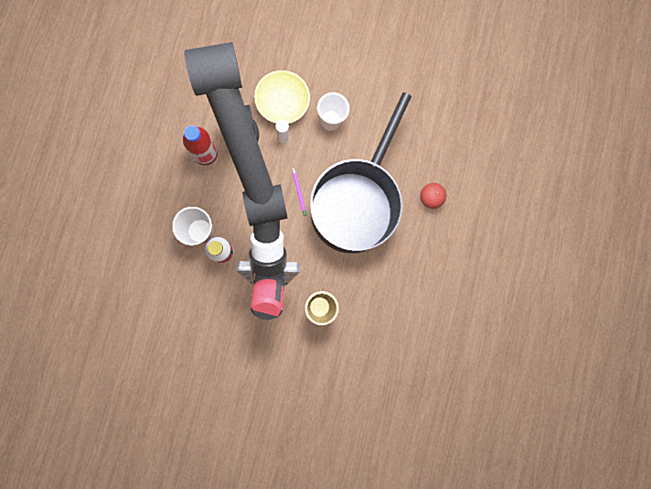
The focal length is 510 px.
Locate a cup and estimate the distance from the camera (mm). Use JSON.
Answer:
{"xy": [322, 308], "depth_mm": 1180}

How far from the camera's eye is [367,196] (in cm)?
121.2

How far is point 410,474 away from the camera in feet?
3.803

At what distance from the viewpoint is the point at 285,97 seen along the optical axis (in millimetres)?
1224

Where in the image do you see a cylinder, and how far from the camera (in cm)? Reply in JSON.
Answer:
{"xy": [282, 131], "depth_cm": 113.0}

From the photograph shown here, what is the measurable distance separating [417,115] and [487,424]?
0.756 metres

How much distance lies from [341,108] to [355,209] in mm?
238

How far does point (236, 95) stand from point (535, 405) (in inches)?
38.33

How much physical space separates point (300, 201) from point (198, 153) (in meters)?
0.255

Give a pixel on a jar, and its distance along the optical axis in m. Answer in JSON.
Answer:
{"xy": [268, 297], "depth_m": 0.968}

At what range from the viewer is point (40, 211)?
116.9 centimetres

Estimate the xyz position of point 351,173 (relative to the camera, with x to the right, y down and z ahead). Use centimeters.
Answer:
(6.2, -17.0, 120.9)

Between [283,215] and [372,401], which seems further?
[372,401]

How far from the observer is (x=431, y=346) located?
1190 mm

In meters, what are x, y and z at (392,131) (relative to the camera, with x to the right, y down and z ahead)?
(0.147, -0.247, 1.102)

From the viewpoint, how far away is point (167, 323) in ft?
3.809

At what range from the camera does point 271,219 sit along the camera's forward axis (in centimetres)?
89.2

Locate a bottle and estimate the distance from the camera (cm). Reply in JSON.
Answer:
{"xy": [199, 145], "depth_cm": 107.9}

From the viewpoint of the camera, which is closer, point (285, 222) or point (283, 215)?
point (283, 215)

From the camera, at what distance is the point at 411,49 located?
1.258m

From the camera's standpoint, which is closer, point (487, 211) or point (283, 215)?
point (283, 215)
